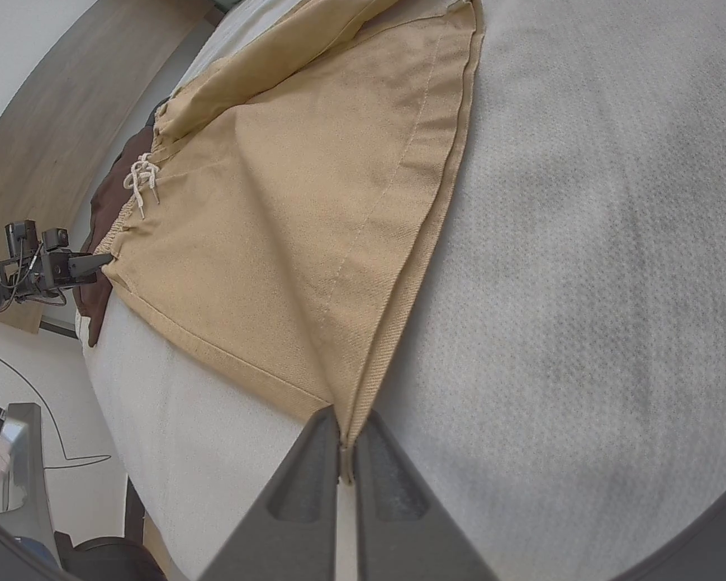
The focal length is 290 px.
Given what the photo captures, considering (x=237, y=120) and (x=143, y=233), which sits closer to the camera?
(x=237, y=120)

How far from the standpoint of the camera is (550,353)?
0.071m

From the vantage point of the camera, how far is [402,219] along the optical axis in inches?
4.02

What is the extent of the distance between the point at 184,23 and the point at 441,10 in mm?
1348

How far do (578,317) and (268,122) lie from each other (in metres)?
0.206

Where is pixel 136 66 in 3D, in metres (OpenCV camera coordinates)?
(-0.813, -0.786, 0.667)

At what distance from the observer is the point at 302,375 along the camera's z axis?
0.112 meters

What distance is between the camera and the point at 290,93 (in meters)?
0.181

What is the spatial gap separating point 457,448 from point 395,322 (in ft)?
0.138

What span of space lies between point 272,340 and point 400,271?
6.7 centimetres

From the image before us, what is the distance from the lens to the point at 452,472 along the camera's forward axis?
3.00 inches

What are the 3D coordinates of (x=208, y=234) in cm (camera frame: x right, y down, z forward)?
(-10.7, -3.7, 18.2)

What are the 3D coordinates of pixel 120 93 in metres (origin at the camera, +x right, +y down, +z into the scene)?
(-0.831, -0.656, 0.652)

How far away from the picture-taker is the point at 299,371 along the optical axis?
11.3 centimetres

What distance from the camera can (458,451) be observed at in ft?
0.253

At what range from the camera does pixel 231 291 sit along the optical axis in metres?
0.149

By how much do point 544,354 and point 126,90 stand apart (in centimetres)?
126.2

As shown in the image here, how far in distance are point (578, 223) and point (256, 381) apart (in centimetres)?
13.7

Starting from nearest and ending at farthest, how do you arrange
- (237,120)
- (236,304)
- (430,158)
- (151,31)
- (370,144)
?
(430,158), (370,144), (236,304), (237,120), (151,31)

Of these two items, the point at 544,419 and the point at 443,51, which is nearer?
the point at 544,419

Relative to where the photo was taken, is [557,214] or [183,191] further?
[183,191]

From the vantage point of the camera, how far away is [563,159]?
79mm

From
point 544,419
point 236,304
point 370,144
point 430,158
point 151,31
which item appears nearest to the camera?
point 544,419
